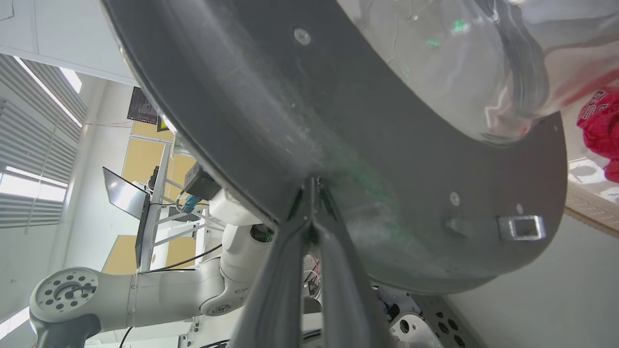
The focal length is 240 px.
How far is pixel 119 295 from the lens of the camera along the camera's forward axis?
1.300 ft

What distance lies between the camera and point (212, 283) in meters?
0.480

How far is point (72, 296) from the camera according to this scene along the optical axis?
1.197 ft

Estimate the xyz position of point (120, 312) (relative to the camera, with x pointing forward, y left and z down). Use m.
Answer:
(0.392, 0.316, 0.238)

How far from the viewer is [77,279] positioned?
38.2cm

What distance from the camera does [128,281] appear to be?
416 millimetres

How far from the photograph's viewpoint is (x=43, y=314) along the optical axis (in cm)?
33.2

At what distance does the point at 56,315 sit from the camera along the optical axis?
1.111 feet

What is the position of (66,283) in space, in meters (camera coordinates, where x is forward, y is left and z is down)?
(0.373, 0.393, 0.183)

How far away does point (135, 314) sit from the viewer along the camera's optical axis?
1.333 ft

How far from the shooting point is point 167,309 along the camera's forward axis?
43.7 centimetres

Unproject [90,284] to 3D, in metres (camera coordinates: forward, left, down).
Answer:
(0.382, 0.359, 0.188)
